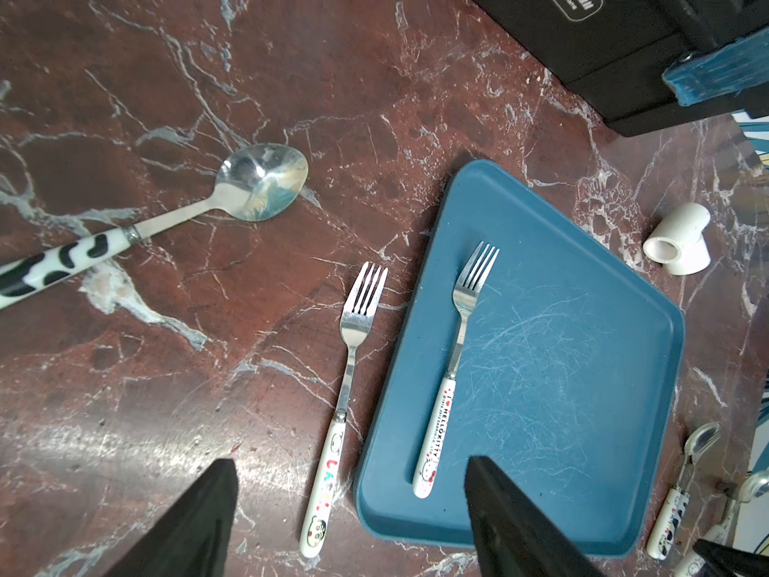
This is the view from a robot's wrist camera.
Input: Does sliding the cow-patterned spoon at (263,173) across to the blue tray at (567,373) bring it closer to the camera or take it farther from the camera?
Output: farther
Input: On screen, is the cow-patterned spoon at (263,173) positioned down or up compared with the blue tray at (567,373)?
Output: up
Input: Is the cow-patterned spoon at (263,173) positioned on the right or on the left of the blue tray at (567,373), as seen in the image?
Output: left
